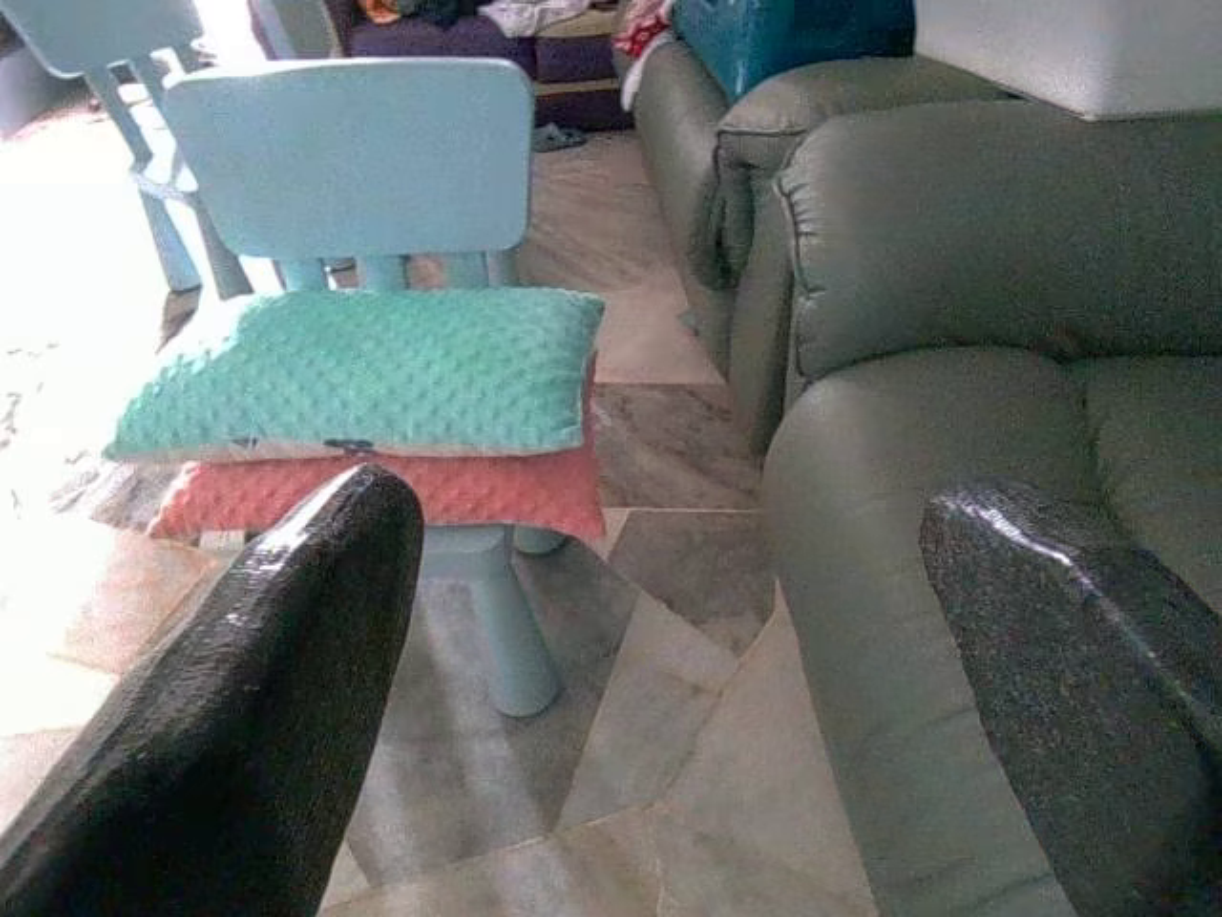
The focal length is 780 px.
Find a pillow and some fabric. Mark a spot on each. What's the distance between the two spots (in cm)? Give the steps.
Pillow: at (308, 373), depth ≈ 74.5 cm
Fabric: at (548, 491), depth ≈ 77.4 cm
Offset in the image plane ≈ 25.5 cm
Depth offset = 77.4 - 74.5 = 2.9 cm
Distance = √(offset in the image plane² + depth offset²) = √(25.5² + 2.9²) = 25.7 cm
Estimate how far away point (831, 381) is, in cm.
71.2
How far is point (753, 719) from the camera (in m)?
0.964
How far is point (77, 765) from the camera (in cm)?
5.7
